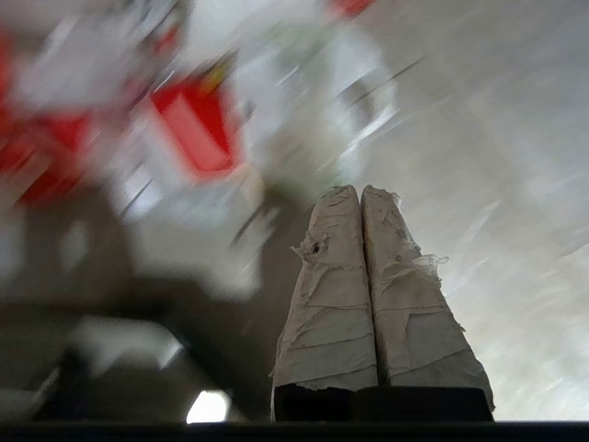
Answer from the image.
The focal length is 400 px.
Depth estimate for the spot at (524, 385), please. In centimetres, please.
around 60.9 cm
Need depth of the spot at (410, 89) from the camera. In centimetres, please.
around 68.3 cm
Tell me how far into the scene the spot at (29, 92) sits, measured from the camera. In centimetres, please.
around 55.5 cm
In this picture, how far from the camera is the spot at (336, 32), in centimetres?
around 49.4 cm
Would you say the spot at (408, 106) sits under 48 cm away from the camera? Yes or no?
no
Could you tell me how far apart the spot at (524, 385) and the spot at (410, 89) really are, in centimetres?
around 53.3 cm
